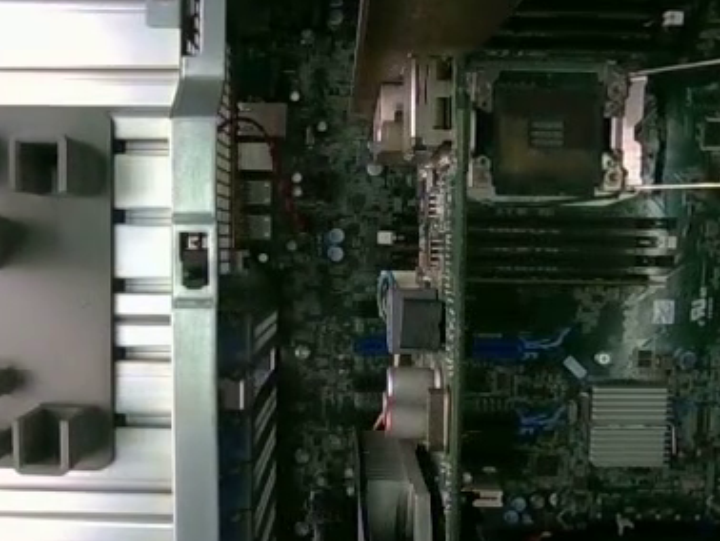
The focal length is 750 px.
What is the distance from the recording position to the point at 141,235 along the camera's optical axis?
1.412ft

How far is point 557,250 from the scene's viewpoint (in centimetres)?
40.8

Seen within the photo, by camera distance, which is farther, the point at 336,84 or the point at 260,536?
the point at 336,84

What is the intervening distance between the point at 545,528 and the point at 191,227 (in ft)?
0.893

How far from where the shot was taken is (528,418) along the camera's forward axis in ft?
1.340

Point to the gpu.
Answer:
(435, 315)

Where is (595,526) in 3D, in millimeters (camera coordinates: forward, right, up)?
(414, 132, -144)

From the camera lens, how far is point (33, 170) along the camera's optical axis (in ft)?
1.299

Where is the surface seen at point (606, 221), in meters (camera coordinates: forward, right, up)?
(0.407, 0.133, 0.026)

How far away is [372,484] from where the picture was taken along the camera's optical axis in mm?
130

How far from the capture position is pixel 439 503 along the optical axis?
0.126 m

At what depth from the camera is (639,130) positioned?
39.9 centimetres

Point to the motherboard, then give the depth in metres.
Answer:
[640, 353], 0.410 metres

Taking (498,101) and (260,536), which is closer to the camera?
(260,536)

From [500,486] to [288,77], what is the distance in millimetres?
251

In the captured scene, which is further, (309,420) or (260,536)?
(309,420)

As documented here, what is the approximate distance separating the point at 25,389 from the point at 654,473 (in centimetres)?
36.2

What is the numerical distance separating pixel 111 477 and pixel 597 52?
363 millimetres

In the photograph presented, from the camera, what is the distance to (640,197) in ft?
1.334
